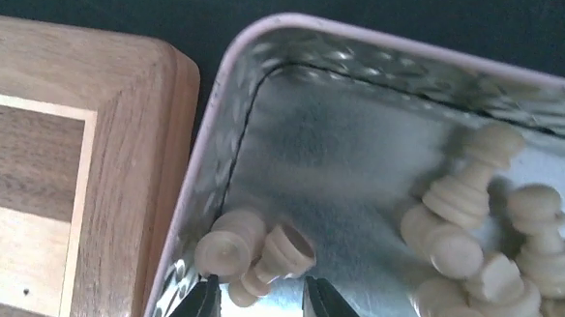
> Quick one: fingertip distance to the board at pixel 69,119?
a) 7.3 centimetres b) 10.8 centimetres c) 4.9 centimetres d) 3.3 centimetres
a
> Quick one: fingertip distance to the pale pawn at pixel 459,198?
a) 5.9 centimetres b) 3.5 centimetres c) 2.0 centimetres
a
